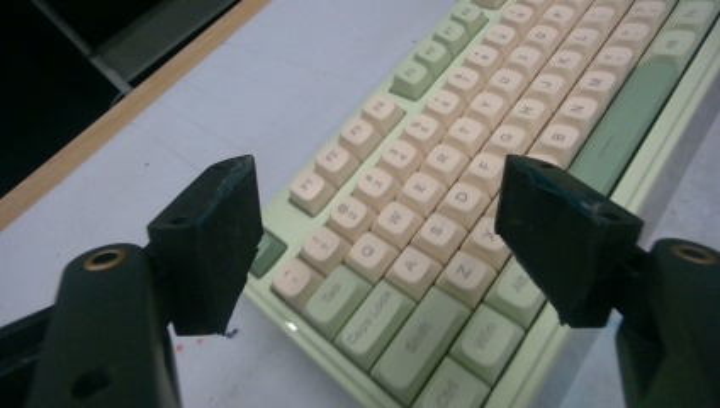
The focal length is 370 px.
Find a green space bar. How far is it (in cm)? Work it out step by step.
Pixel: (601, 162)
Opposite edges: (608, 109), (646, 134)
Apparent span = sqrt((646 - 608)^2 + (134 - 109)^2) = 45 px
Actual span: about 1.9 cm
Depth = focal length * actual span / apparent span = 370 * 1.9 / 45 = 15.6 cm
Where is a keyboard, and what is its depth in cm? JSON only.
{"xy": [561, 80], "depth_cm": 17.7}
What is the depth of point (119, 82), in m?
1.368
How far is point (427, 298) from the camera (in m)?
0.140
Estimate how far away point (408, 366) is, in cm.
12.8
